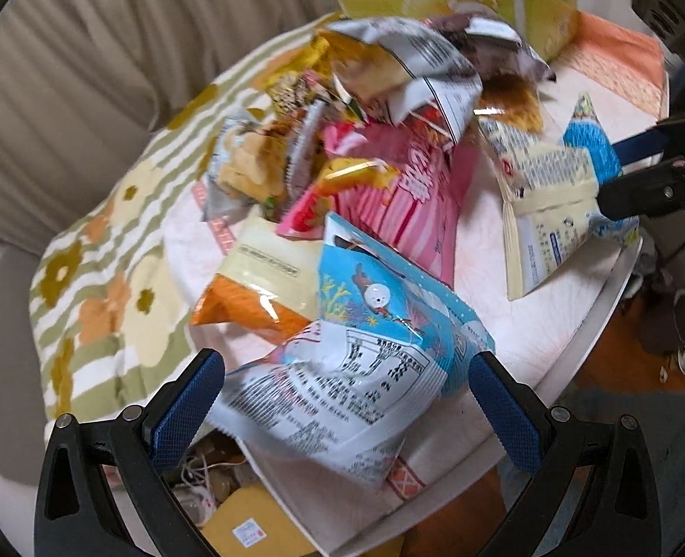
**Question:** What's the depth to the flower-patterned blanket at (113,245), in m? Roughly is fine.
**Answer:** About 0.79 metres.

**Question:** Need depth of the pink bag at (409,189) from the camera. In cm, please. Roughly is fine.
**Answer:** It's about 16 centimetres away.

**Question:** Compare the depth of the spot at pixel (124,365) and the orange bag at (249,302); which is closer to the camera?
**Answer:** That would be the orange bag at (249,302).

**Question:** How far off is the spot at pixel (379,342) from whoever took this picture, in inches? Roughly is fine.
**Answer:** Maybe 4 inches.

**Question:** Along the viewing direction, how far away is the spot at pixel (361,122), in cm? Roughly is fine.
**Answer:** Around 17 centimetres.

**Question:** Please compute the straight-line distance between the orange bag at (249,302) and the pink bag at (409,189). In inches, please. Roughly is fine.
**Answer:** About 5 inches.

